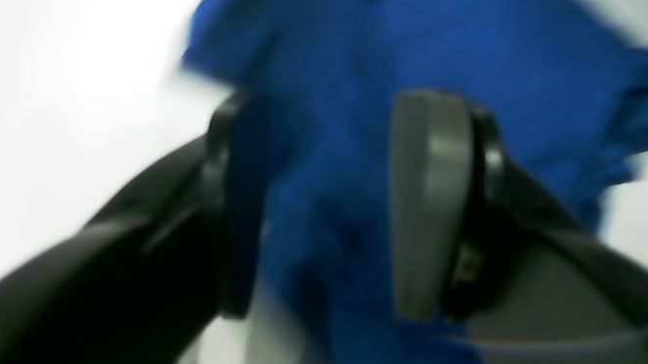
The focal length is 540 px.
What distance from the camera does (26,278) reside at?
0.07m

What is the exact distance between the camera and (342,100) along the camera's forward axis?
23.2 centimetres

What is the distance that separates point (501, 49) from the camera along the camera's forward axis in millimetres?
252

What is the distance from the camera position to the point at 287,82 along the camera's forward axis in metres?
0.23

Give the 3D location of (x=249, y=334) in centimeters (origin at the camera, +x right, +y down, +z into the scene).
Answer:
(-2.8, 5.8, 21.0)

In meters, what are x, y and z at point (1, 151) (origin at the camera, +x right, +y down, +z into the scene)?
(-0.118, -0.011, 0.201)

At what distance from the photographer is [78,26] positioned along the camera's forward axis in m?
0.21

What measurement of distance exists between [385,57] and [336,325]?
0.12 m

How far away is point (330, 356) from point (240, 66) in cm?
12.4

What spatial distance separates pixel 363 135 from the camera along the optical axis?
0.23m

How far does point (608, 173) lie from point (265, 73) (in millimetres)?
170

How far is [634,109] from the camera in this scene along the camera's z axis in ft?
0.85

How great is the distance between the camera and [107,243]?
2.97 inches

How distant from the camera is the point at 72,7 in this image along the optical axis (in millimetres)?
213

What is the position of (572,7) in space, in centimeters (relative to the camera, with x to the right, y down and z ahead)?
(12.8, -9.0, 26.5)

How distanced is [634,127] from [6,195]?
0.916ft

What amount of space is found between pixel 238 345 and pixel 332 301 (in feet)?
0.13

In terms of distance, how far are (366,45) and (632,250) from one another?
0.16 meters
